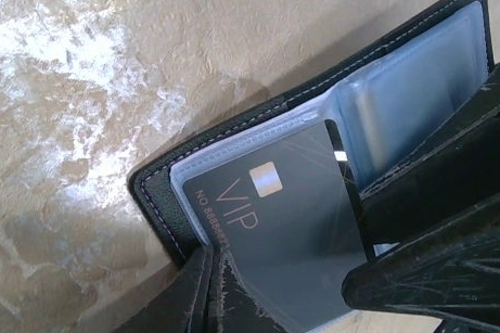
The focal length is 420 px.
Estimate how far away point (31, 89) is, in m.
0.111
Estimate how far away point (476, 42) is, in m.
0.156
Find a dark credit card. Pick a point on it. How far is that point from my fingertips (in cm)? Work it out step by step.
Where the fingertips would meet: at (212, 258), depth ~ 14.8 cm
Dark credit card: at (280, 204), depth ~ 14.7 cm
Ahead = object depth - fingertip depth = 14.7 - 14.8 = -0.1 cm
Right of the fingertips ~ 2.4 cm
Down from the fingertips ~ -1.9 cm
Total distance = sqrt(ahead**2 + right**2 + down**2) = sqrt((-0.1)**2 + 2.4**2 + (-1.9)**2) = 3.1 cm
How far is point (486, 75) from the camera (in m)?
0.163
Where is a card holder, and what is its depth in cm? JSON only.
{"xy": [376, 63], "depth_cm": 14.4}
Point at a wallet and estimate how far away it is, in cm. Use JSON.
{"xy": [270, 184], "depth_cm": 14.4}
